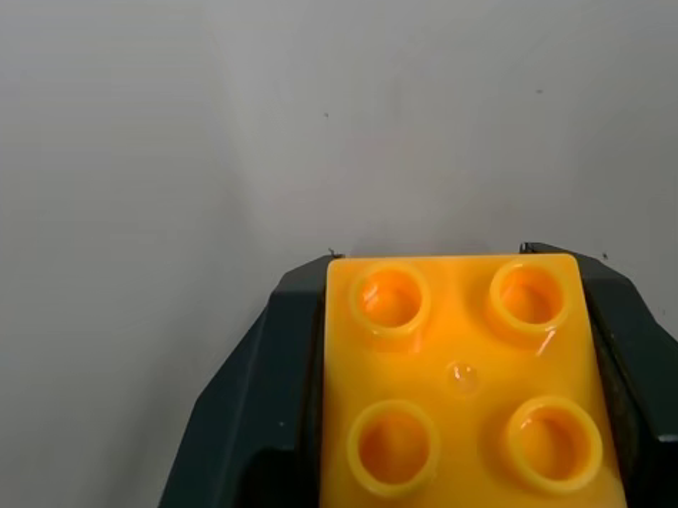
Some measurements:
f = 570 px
Question: I want to know how far pixel [368, 357] is from the camera. No need to be exact.
Answer: Approx. 7 cm.

Question: Pixel [436, 340] is less than 3 cm from camera, true? Yes or no?
Answer: No.

Question: Can you tell me which is farther away, pixel [457, 491] or pixel [250, 129]?
Answer: Pixel [250, 129].

